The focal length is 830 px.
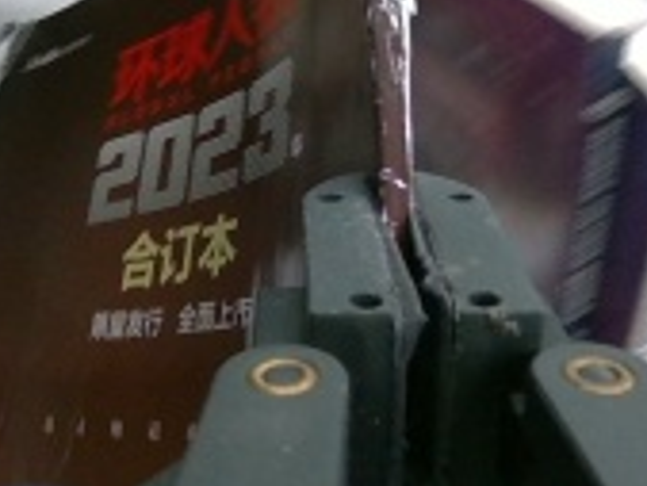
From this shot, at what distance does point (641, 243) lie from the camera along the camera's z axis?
0.139 m

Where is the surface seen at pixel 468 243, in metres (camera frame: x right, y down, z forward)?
(0.016, 0.000, 0.094)

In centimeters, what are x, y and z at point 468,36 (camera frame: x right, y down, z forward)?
(2.7, -3.9, 15.3)

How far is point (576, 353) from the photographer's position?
75 millimetres

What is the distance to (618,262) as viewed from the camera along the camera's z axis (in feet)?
0.481

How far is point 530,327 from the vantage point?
0.081 metres

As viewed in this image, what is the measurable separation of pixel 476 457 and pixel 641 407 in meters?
0.021

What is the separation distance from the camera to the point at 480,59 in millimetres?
153

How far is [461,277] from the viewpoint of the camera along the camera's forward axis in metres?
0.086

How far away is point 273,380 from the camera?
7.3 centimetres

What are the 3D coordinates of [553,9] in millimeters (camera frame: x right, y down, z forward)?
(37, -38, 132)

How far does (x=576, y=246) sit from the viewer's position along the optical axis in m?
0.152

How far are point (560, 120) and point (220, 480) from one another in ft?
0.330

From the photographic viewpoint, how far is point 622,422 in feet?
0.218

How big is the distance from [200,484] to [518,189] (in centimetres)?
11.2
